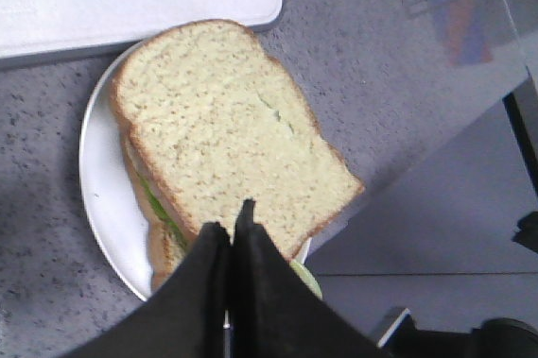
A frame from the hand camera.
Carrying the bread slice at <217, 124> to the white plate at <119, 226> means a horizontal move to the left in the frame.
For the bread slice versus the white plate at <119, 226> in the camera frame, the vertical direction is up.
